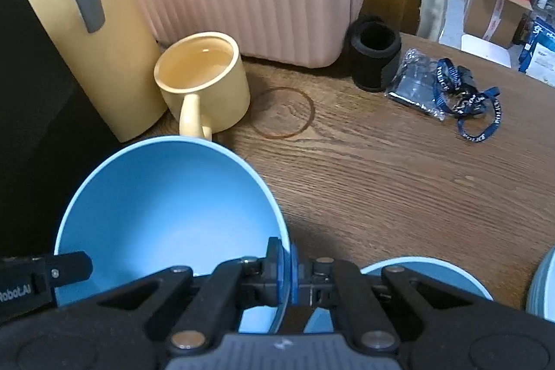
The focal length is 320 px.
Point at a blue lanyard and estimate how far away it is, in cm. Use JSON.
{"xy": [451, 80], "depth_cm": 35.6}
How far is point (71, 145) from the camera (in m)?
0.263
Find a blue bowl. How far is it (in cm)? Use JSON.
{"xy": [166, 201], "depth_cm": 19.9}
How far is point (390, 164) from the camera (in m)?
0.327
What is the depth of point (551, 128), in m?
0.329
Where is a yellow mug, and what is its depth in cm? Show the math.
Location: (210, 68)
Edges: (166, 103), (243, 67)
Size in the image = √((243 − 166)² + (103 − 67)²) = 85 px
True size ≈ 8.9 cm
Distance = focal length × true size ÷ size in the image = 320 × 8.9 ÷ 85 = 33.5 cm
